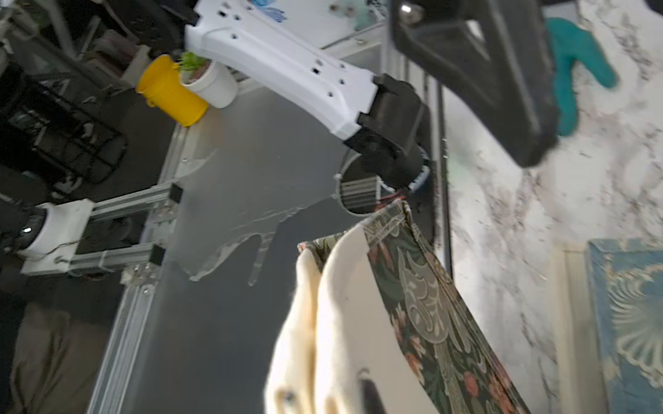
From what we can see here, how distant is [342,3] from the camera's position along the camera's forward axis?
0.686 meters

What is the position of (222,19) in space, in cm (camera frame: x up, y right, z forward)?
(16.4, -10.2, 36.7)

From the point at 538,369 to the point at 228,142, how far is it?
61.1 centimetres

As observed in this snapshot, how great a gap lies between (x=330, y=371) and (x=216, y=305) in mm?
589

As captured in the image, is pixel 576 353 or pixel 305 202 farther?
pixel 305 202

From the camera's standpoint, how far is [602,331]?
370 mm

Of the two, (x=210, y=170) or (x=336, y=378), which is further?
(x=210, y=170)

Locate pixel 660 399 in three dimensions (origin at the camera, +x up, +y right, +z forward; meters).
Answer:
(-0.140, 0.258, 0.340)

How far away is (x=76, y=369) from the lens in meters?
0.841

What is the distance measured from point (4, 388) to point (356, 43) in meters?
0.883

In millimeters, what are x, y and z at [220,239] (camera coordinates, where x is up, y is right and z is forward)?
(-50, -187, 686)

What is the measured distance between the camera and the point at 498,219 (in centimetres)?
47.7

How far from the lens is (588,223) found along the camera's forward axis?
43.1 cm

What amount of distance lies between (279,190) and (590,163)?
0.424 metres

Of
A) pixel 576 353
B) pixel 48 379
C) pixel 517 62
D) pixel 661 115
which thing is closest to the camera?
pixel 517 62

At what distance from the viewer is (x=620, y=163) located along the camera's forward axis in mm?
437

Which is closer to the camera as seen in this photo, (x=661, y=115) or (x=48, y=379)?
(x=661, y=115)

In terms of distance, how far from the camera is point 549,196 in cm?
46.0

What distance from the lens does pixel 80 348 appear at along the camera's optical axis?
853mm

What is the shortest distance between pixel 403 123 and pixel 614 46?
0.285 metres

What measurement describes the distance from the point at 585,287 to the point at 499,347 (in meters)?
0.098

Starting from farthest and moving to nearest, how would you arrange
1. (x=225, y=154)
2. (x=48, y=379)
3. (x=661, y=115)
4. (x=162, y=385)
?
(x=48, y=379)
(x=225, y=154)
(x=162, y=385)
(x=661, y=115)

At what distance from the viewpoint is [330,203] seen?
0.601 meters
